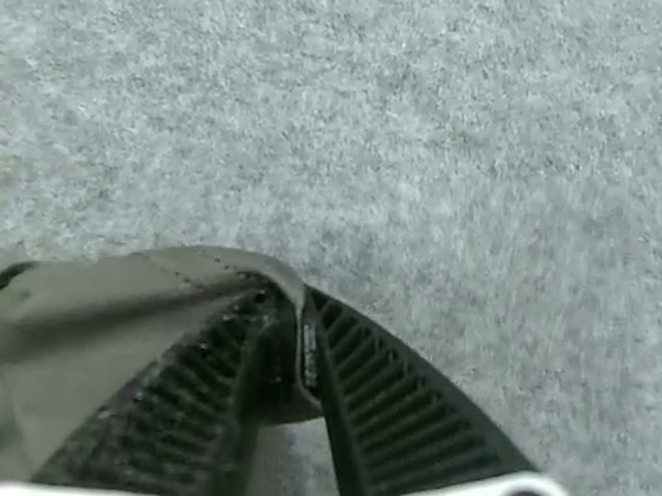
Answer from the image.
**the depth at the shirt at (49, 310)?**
About 0.159 meters.

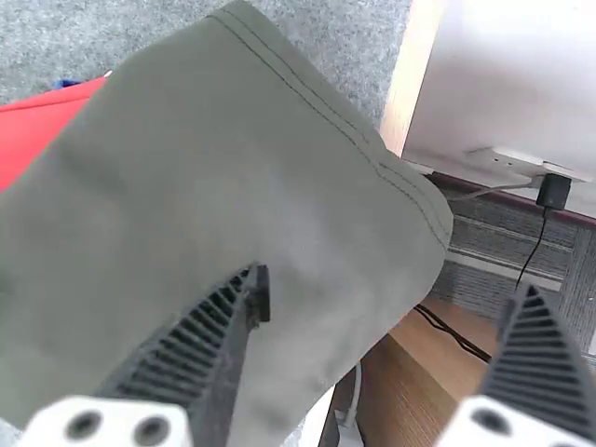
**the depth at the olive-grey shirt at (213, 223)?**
About 0.199 meters.

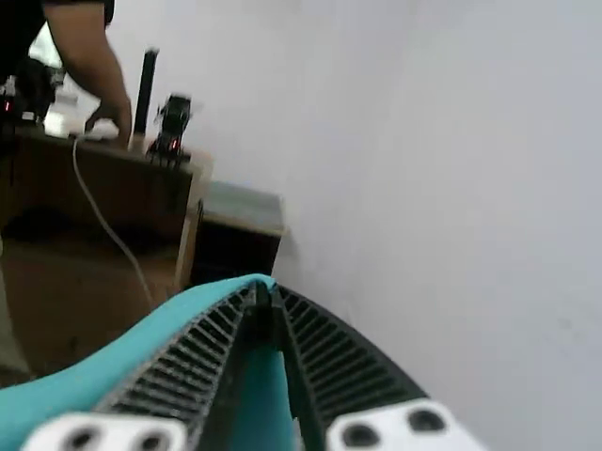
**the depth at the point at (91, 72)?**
About 0.695 meters.

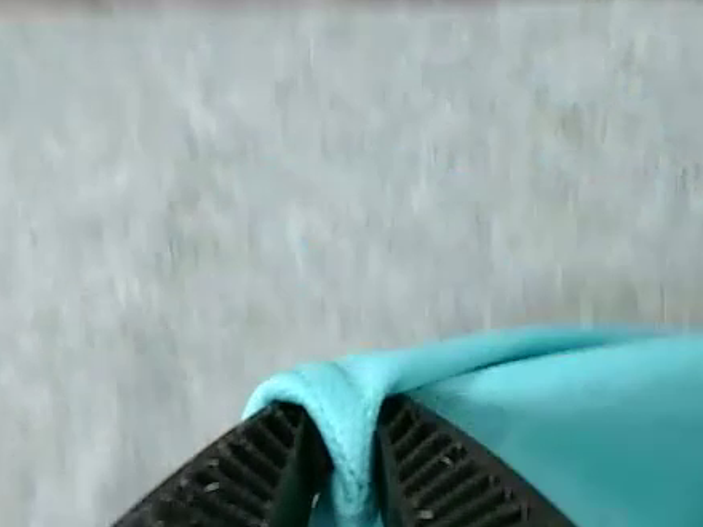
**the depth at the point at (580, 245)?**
About 0.238 meters.

